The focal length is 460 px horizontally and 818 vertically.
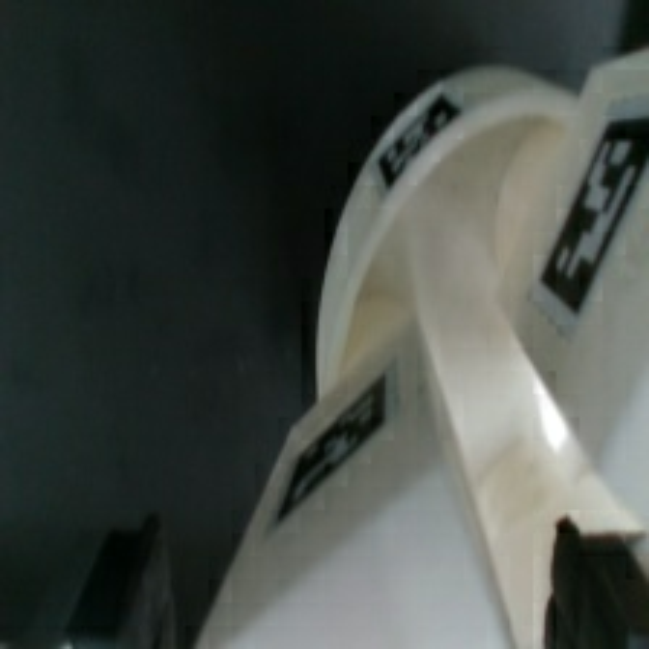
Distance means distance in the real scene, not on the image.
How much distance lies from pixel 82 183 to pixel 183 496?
65 mm

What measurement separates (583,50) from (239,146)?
0.100 m

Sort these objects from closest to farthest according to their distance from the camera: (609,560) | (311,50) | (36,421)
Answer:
1. (609,560)
2. (311,50)
3. (36,421)

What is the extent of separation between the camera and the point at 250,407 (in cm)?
15.1

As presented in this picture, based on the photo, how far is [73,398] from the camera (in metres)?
0.148

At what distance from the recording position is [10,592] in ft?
0.533

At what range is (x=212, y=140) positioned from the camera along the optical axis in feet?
0.433

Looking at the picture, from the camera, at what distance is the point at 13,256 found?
0.449ft

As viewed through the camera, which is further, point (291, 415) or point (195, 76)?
point (291, 415)

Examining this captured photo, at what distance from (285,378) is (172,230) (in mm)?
43

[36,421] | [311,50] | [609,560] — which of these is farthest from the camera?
[36,421]

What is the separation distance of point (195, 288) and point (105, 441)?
4.4cm

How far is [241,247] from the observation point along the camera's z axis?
0.139 meters

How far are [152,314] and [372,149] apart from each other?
74 mm

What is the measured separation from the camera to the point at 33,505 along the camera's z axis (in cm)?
15.5

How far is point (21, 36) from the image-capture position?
0.124 m

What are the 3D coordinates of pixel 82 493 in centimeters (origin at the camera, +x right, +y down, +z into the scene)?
(-8.3, 3.3, 15.5)

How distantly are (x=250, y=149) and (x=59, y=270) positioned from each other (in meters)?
0.062

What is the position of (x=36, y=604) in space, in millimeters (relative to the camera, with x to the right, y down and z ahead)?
(-105, 57, 164)

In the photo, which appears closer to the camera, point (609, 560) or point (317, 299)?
point (609, 560)

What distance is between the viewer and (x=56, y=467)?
0.153m

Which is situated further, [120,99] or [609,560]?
[120,99]

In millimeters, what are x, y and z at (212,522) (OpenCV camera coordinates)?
(-41, 40, 160)
